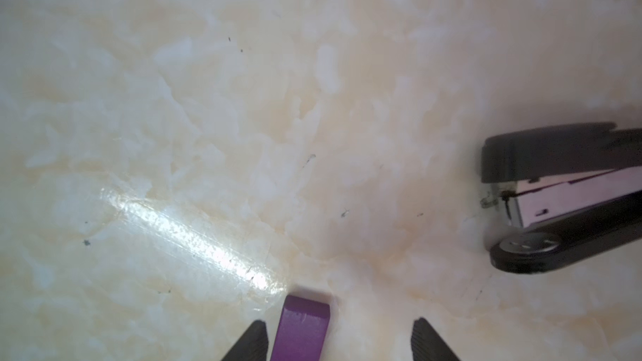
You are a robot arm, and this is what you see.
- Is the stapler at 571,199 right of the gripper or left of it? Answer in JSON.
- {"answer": "right"}
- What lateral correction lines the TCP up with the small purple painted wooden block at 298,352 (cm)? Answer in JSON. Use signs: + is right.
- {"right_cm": -2.3}
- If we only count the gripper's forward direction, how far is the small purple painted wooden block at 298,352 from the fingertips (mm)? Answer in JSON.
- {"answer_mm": 26}
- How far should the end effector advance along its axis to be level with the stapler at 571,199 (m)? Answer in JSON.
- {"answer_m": 0.055}
